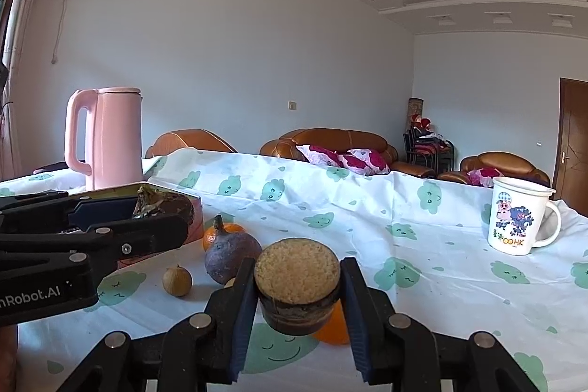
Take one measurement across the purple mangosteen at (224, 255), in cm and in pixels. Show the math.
Physical size ≈ 4.5 cm
Edge pixels: (211, 277), (240, 231)
Apparent size = sqrt((240 - 211)^2 + (277 - 231)^2) = 54 px
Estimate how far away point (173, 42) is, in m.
2.226
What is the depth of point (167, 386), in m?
0.050
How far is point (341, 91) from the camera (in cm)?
356.4
